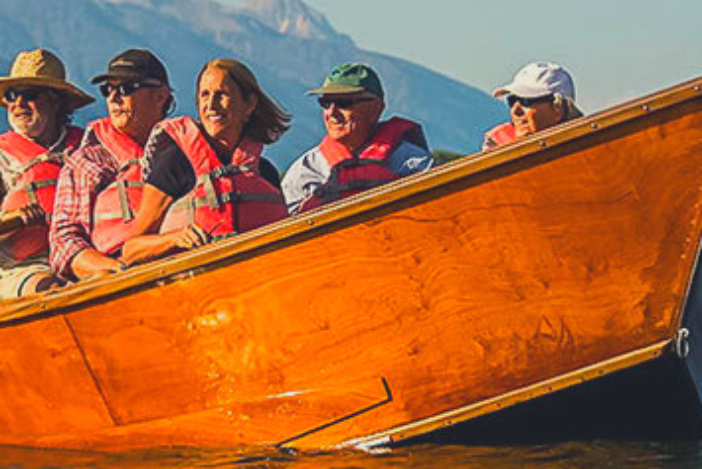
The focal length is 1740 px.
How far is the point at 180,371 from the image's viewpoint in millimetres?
8156

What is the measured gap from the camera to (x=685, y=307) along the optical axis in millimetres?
7571

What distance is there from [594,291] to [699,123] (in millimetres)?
853

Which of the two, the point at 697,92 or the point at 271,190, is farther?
the point at 271,190

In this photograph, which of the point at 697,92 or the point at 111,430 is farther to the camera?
the point at 111,430

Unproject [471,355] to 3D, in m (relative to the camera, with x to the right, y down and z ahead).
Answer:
(0.53, 0.53, 7.72)

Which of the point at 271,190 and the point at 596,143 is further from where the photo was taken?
the point at 271,190

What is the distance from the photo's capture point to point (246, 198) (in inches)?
331

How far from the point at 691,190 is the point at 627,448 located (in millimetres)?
1402

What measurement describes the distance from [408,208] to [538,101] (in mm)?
1720

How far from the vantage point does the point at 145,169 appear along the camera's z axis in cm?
859

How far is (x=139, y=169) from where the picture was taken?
8771 millimetres

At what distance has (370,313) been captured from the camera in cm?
771

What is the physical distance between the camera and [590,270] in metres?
7.52

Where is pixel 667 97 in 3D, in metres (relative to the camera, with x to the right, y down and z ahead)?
(1.30, -0.56, 7.25)

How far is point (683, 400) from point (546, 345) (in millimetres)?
766

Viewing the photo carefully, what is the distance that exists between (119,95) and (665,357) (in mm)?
3146

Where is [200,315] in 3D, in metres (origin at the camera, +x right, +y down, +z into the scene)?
(-0.68, 0.37, 7.93)

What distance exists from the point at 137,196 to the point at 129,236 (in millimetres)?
207

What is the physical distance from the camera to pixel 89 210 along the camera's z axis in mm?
9038

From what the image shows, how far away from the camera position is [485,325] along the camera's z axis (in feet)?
25.1
